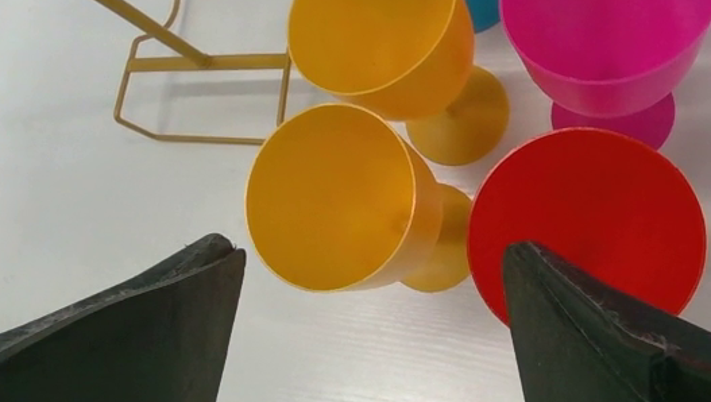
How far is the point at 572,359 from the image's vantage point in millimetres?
97

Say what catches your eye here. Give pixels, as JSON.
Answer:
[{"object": "red glass", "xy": [588, 213]}]

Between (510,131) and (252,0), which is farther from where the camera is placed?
(252,0)

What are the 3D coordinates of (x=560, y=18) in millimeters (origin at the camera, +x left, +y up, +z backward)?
(-102, 91, -281)

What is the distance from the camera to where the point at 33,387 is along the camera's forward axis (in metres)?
0.065

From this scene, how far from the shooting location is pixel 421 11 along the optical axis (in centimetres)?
30.3

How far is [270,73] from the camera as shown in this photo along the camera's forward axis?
0.477m

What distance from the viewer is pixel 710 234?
13.13 inches

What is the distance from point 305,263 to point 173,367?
0.570 ft

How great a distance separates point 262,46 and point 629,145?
1.137 feet

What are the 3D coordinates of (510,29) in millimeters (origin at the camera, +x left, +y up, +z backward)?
(-65, 72, -239)

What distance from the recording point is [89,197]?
21.06 inches

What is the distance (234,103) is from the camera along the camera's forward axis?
0.487 metres

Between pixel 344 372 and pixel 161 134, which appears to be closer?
pixel 344 372

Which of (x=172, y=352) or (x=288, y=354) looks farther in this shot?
(x=288, y=354)

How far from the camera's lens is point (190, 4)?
20.62 inches

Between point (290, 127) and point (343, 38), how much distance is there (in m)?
0.064

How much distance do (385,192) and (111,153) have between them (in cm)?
31.2
